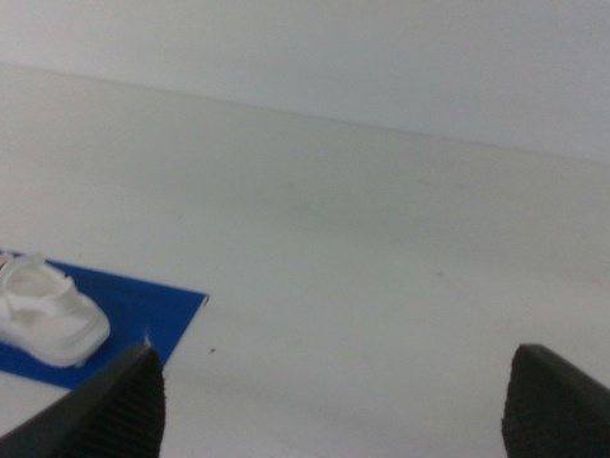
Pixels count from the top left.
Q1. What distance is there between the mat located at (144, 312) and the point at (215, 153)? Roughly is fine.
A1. 21 centimeters

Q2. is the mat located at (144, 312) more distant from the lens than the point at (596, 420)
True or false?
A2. true

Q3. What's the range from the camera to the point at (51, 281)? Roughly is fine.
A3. 36 centimeters

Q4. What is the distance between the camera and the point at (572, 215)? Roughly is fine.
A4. 52 centimeters

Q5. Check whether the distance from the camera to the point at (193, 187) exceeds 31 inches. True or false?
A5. false

